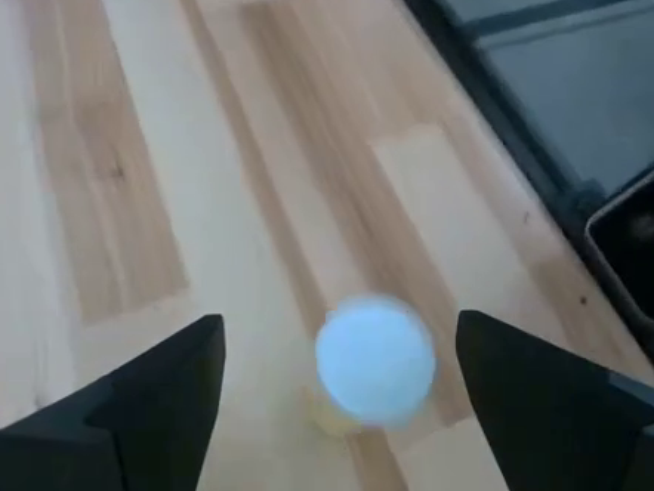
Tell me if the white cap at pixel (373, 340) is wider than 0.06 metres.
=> No.
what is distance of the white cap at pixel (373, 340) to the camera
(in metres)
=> 0.109 metres.
